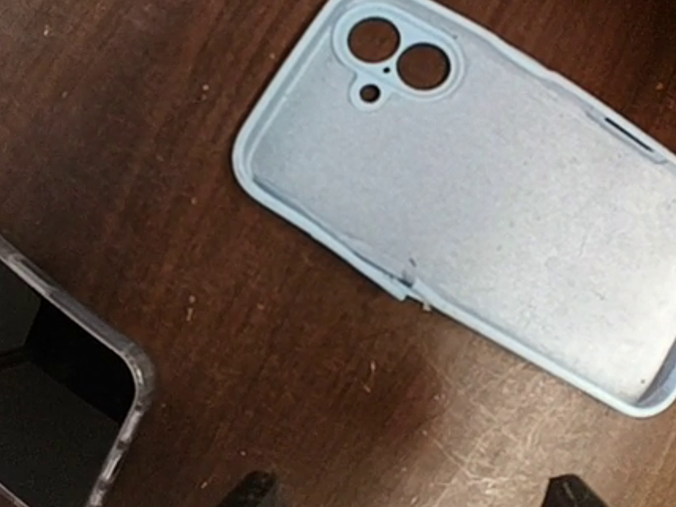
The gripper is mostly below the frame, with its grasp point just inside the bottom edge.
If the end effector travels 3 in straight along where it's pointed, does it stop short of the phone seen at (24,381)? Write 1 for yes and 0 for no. 0
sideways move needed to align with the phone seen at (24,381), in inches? 4.8 in to the left
